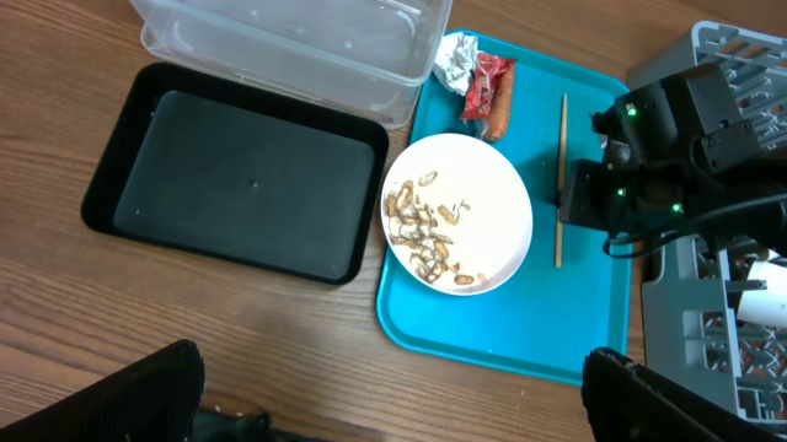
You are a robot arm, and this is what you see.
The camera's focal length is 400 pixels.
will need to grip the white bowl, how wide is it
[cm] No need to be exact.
18 cm
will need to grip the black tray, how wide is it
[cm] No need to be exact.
19 cm
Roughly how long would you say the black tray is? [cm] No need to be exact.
27 cm
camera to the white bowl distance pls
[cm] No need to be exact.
48 cm
